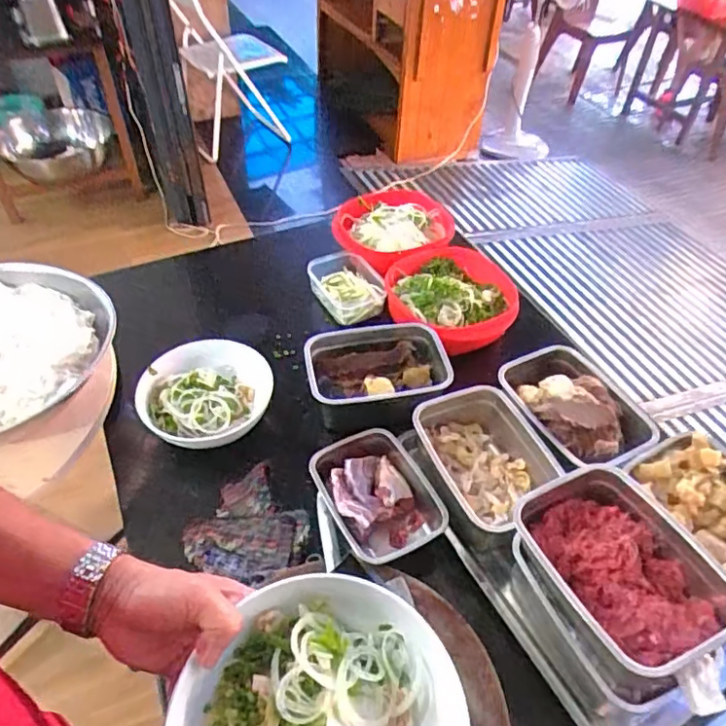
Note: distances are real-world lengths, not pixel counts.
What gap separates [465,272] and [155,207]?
1.475m

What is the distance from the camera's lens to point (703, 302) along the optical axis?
95.27 inches

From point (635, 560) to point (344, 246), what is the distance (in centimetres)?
70.4

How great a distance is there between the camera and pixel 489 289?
1004 millimetres

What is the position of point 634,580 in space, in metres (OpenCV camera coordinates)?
(0.288, 0.231, 0.617)

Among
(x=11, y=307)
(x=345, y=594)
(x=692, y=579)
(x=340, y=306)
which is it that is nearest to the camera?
(x=345, y=594)

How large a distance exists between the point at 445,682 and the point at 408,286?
666 mm

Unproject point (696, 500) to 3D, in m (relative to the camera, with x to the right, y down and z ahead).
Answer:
(0.412, 0.170, 0.718)

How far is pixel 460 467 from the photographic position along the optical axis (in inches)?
33.18

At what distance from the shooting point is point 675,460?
0.754m

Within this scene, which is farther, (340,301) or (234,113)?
(234,113)

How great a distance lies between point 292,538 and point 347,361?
289 millimetres

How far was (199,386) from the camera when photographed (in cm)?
84.1

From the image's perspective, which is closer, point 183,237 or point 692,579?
point 692,579

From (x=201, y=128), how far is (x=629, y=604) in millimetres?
2515

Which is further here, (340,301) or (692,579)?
(340,301)

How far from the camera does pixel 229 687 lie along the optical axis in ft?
1.370

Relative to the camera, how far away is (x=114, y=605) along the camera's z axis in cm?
41.0

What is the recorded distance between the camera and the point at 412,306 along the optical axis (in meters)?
0.970

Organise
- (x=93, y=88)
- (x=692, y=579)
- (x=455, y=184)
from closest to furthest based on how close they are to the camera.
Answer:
(x=692, y=579)
(x=93, y=88)
(x=455, y=184)

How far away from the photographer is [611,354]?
217.3 cm

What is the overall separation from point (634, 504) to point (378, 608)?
1.201 ft

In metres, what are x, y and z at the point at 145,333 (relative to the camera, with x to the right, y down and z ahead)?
(-0.469, -0.064, 1.253)
